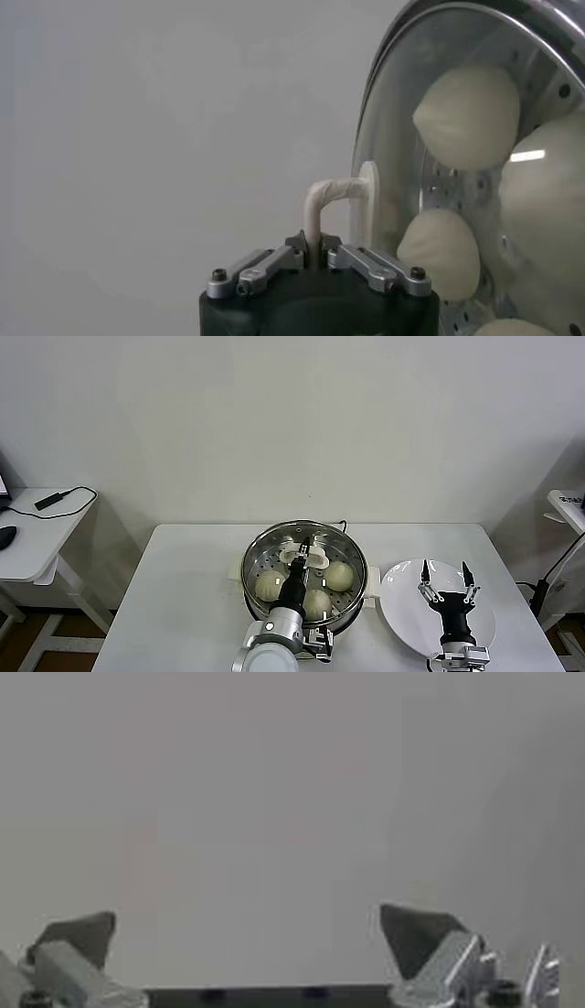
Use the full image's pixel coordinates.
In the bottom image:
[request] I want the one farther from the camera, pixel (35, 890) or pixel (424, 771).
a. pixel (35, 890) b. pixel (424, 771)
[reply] b.
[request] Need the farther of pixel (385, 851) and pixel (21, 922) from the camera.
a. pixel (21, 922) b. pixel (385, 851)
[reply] b.
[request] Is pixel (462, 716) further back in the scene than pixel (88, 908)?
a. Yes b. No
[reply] a.
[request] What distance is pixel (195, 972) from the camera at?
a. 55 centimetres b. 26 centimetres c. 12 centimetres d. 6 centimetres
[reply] a.
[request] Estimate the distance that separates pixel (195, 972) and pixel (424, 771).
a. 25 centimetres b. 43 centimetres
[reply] a.
